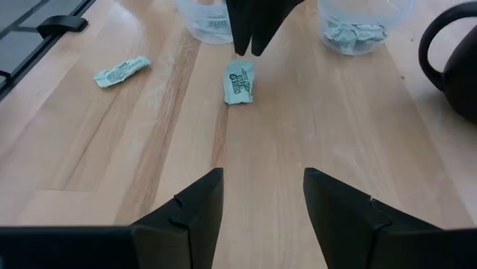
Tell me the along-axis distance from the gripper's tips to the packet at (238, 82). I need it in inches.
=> 6.4 inches in the pointing direction.
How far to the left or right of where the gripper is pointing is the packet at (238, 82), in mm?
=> 12 millimetres left or so.
